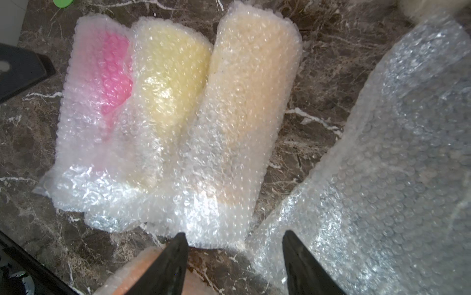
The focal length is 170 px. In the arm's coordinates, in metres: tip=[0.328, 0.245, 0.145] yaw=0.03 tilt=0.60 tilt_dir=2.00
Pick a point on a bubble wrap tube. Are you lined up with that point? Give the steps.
Bubble wrap tube: at (215, 182)
Where the gripper would land if it went straight down: (256, 203)
Offset right in the picture ≈ -0.034 m
Offset up in the picture ≈ 0.024 m
Picture right, in the arm's axes = (cos(yaw), sin(yaw)) = (cos(0.03), sin(0.03)) = (1.000, 0.030)
Picture up, in the arm's axes = (-sin(yaw), cos(yaw)) = (-0.030, 1.000)
Move = offset right × picture right + offset up × picture up = -0.034 × (1.000, 0.030) + 0.024 × (-0.030, 1.000) = (-0.035, 0.023) m
Goal = tip + move = (0.328, 0.245) + (-0.035, 0.023) = (0.293, 0.268) m
Distance to move = √((-0.035)² + 0.023²) = 0.042 m
Lined up (within 0.02 m)? 0.042 ≥ 0.02, so no
